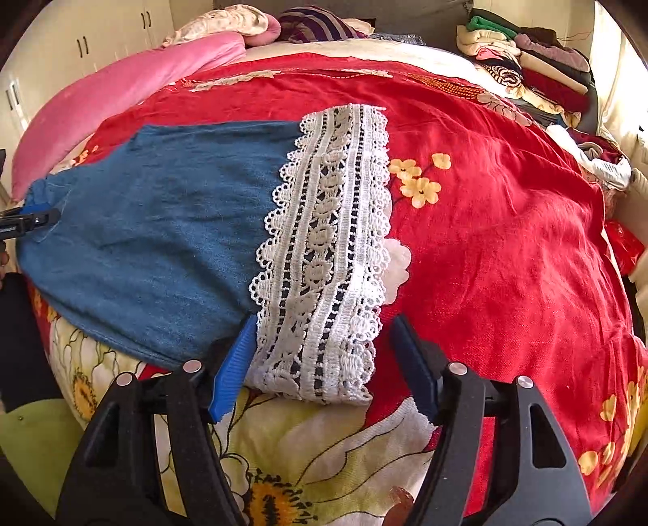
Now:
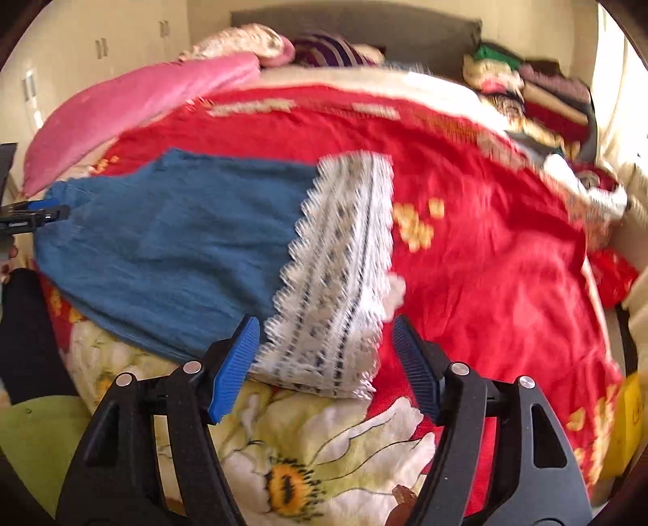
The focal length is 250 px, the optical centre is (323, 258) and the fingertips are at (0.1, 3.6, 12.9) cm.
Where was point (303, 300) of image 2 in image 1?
[284, 286]
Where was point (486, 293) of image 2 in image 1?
[507, 259]
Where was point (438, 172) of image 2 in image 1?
[439, 125]
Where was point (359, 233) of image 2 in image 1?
[348, 195]
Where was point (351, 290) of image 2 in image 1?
[339, 269]
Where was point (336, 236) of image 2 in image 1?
[319, 200]
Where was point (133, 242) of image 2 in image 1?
[103, 228]
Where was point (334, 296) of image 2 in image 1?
[320, 279]
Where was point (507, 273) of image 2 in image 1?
[528, 236]
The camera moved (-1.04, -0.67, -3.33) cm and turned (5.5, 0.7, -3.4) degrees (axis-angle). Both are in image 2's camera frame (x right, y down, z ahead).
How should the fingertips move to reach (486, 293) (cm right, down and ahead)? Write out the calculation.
Match in image 1: (507, 259)
Lens distortion: too large to triangulate
Depth ≈ 15.8 cm
Right of the camera ≈ 12.3 cm
Down from the camera ≈ 2.6 cm
From the fingertips = (right, down, depth) − fingertips = (12.3, 2.6, 15.8) − (0.1, 3.6, 12.9) = (12.2, -1.0, 2.9) cm
Would the fingertips close on that exact spot? no
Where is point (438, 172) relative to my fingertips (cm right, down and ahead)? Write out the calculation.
Match in image 1: (439, 125)
Lens distortion: too large to triangulate
Depth ≈ 24.9 cm
Right of the camera ≈ 12.9 cm
Down from the camera ≈ -9.7 cm
From the fingertips = (right, down, depth) − fingertips = (12.9, -9.7, 24.9) − (0.1, 3.6, 12.9) = (12.8, -13.3, 12.0) cm
Would the fingertips close on that exact spot? no
